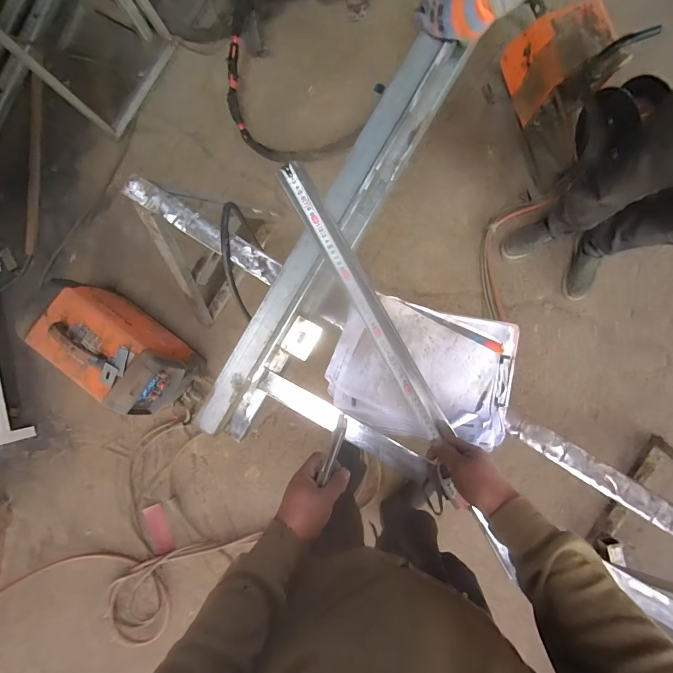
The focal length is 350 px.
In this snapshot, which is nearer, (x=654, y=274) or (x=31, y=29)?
(x=654, y=274)

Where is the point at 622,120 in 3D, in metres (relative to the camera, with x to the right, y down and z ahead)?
(0.888, -0.671, 1.080)

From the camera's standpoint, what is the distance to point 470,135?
4.679 ft

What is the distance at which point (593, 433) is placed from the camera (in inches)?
51.67

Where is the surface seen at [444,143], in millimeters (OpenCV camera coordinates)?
(449, -801, 1440)

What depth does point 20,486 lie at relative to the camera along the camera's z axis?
4.712ft

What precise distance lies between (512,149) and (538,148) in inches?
5.03

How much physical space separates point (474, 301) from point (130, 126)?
1.61m

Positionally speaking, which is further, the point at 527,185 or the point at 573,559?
the point at 527,185

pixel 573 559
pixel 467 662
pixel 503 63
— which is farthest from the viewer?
pixel 503 63

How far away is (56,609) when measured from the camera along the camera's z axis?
1.57m

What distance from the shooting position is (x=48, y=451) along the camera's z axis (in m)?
1.46

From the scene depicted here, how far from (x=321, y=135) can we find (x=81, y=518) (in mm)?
1841

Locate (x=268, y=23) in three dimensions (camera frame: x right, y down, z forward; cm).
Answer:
(-28.9, -133.2, 147.8)

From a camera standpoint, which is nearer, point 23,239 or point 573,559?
point 573,559

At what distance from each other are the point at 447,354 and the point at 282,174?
0.43 m

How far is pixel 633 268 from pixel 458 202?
0.70 meters

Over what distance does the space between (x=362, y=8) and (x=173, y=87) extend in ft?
2.69

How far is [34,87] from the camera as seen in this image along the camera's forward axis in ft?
4.79

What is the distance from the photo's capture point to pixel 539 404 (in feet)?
4.37

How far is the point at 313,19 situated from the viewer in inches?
56.43

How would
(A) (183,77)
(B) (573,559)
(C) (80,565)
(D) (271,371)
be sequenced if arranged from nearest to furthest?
(B) (573,559) → (D) (271,371) → (A) (183,77) → (C) (80,565)

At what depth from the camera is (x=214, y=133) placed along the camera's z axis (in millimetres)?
1450
